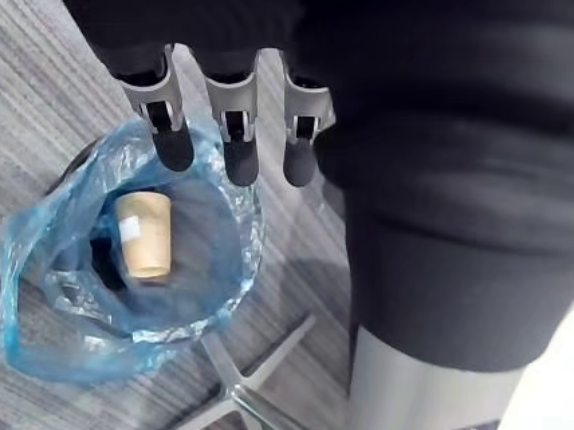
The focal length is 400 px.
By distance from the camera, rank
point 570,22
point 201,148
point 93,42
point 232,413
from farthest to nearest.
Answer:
1. point 232,413
2. point 201,148
3. point 93,42
4. point 570,22

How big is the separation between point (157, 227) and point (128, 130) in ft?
0.666

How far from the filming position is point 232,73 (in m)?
0.128

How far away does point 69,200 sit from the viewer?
33.6cm

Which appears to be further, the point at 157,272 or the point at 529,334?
the point at 157,272

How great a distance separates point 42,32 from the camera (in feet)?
1.763

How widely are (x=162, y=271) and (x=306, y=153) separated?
17.23 inches

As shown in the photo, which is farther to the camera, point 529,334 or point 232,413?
point 232,413

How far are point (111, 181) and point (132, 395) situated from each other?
1.446 feet

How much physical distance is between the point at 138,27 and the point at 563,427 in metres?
0.246

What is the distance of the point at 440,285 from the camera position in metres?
0.053

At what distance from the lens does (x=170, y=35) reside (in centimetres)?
8.0

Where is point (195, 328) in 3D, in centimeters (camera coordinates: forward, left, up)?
(42.4, 9.6, -12.0)

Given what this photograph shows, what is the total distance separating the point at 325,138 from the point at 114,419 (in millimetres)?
711

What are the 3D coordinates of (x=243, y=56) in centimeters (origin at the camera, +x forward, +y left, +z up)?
(11.5, 1.2, 4.4)

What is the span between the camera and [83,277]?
37.3cm

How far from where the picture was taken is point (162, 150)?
0.177 metres

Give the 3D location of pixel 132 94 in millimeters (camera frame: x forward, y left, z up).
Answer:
(144, 53, 41)

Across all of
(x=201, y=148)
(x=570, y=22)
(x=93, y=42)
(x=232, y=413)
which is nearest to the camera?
(x=570, y=22)

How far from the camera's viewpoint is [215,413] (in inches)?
26.62

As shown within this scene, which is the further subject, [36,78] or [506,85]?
[36,78]

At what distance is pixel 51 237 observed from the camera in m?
0.335

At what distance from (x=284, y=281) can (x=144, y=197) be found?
0.344 meters
